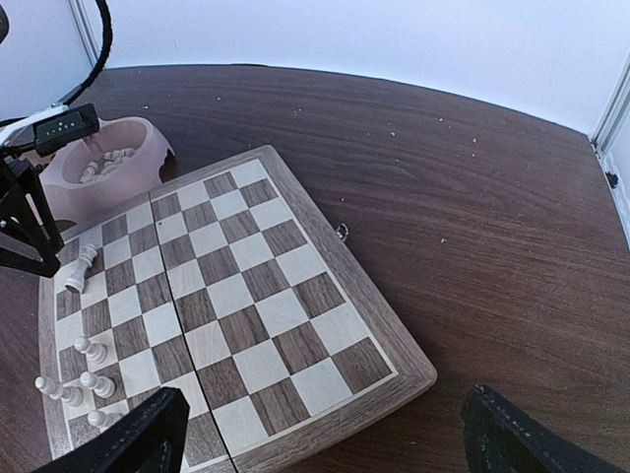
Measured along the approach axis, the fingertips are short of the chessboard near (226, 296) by 14.1 centimeters.
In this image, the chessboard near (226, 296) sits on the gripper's left.
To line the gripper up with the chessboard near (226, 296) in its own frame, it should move 7.2 centimeters left and 5.3 centimeters down.
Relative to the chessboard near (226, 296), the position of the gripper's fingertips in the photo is lower.
